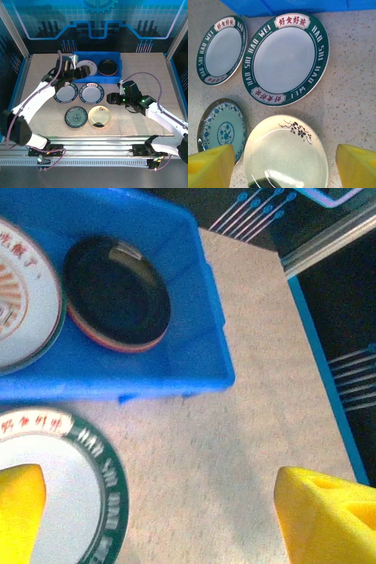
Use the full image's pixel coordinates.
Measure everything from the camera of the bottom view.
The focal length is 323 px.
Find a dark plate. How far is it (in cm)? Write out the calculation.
Pixel: (116, 291)
Edges: (69, 249), (159, 339)
Span in pixels = √((159 - 69)² + (339 - 249)²) = 127 px
True span ≈ 14.9 cm
Distance = focal length × true span / span in pixels = 323 × 14.9 / 127 = 37.9 cm
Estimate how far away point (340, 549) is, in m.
0.062
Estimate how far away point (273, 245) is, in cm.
71.6
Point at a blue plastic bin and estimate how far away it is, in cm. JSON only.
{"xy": [213, 350], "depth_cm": 37.8}
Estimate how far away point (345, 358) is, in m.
0.697
